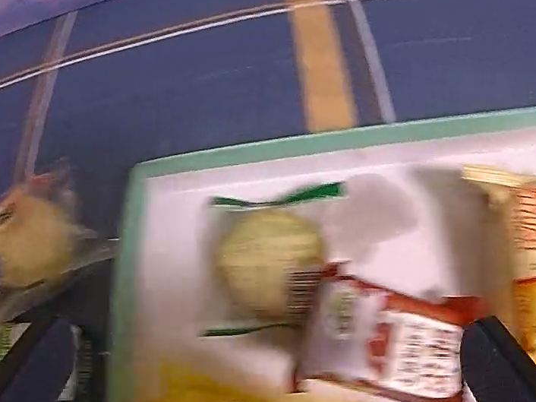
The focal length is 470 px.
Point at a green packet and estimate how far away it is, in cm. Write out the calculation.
Position in the image: (269, 249)
Opposite edges: (210, 256), (328, 261)
Apparent size = sqrt((328 - 210)^2 + (261 - 256)^2) = 118 px
True size: about 5.5 cm
Depth = focal length * true size / apparent size = 470 * 5.5 / 118 = 21.9 cm
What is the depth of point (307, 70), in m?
0.292
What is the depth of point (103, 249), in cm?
22.7
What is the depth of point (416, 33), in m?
0.291
